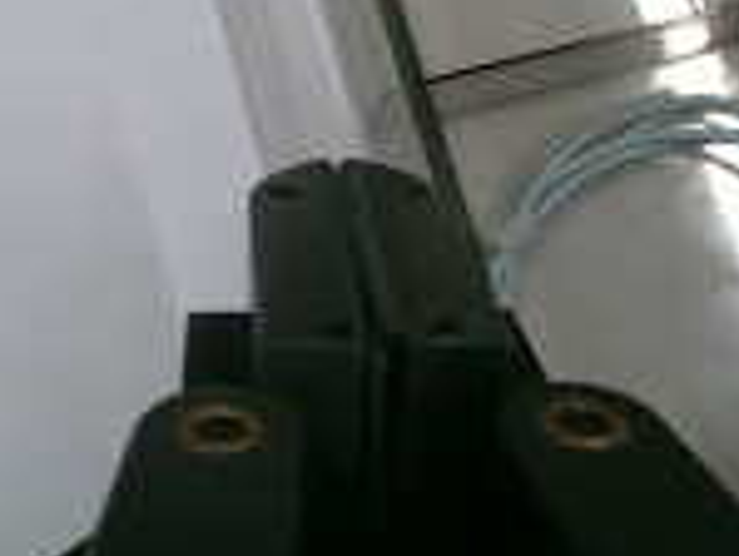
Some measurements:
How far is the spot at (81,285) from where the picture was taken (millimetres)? 139
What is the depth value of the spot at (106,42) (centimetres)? 14.4
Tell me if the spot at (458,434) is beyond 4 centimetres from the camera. yes
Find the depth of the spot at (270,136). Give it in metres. 0.146
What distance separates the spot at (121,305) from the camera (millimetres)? 139
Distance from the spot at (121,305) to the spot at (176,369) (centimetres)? 1.1
